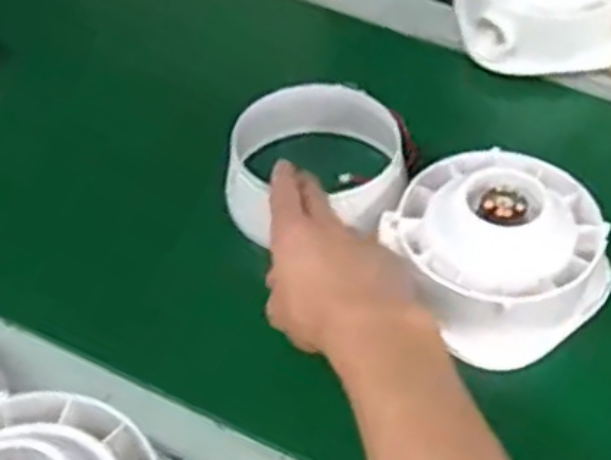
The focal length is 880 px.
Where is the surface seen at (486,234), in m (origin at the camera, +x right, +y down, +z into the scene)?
(0.111, 0.003, 0.534)

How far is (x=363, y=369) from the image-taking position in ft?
1.217

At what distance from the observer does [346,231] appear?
49.0 cm

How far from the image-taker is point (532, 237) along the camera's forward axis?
1.733ft

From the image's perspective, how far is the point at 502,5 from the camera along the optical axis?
0.695 meters

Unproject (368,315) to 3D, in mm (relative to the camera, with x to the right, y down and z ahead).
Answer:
(29, 39, 404)

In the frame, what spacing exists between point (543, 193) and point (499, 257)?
5.1cm

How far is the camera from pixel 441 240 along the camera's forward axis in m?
0.542

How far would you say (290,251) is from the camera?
0.460m

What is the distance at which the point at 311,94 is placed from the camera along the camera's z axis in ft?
2.080

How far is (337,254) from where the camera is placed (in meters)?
0.451

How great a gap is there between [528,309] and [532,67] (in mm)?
260

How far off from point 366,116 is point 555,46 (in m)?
0.165

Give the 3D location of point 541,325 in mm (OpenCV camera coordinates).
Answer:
(144, 58, 524)

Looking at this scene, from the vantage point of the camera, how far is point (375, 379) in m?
0.363
